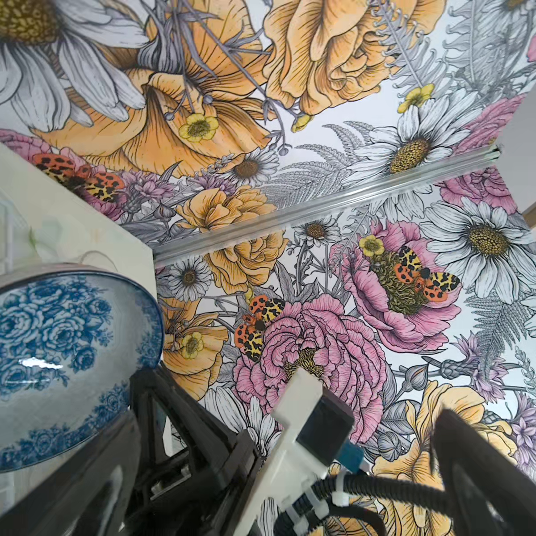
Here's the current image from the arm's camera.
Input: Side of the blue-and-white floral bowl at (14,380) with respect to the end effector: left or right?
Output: left
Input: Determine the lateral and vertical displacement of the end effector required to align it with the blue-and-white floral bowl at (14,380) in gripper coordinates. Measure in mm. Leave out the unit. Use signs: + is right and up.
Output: (-164, -57)
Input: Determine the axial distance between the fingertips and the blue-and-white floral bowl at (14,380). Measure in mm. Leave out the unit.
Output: 73
